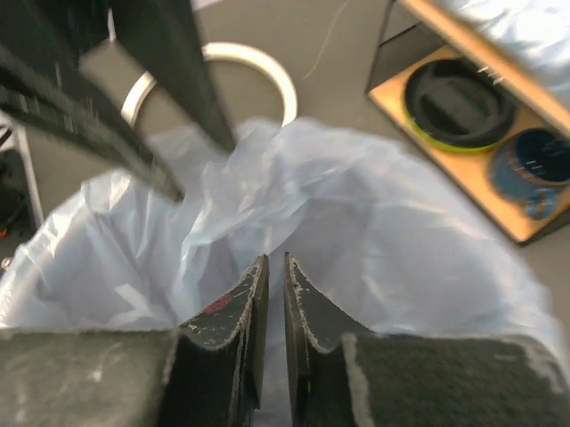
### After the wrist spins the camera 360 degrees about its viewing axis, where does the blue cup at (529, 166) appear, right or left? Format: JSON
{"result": "right"}

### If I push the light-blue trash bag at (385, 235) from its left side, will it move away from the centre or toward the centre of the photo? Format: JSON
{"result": "away from the centre"}

